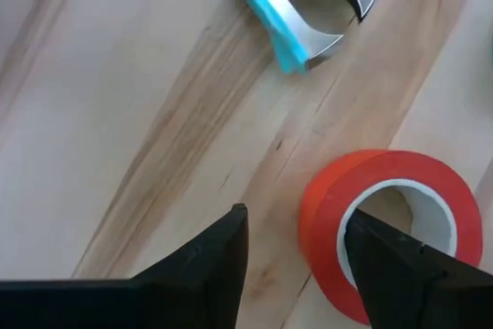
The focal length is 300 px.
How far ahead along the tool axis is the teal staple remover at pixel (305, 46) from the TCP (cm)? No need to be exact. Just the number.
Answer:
3
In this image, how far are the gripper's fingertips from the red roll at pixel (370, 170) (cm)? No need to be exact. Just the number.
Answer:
3
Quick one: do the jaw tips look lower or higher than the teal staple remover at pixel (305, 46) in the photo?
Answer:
lower
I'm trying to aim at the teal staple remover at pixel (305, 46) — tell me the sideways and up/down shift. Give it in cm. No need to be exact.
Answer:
right by 0 / up by 6
